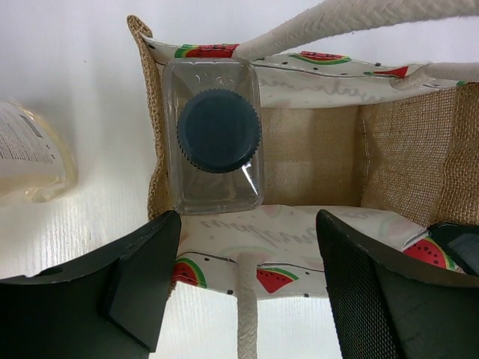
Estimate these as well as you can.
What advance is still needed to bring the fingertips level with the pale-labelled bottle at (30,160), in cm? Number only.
5.6
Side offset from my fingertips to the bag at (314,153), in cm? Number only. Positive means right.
7.4
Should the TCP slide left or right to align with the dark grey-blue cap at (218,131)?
left
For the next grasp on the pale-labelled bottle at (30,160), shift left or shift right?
left
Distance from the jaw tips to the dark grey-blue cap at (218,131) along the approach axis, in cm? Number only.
1.2
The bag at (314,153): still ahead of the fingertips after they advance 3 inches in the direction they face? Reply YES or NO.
YES.
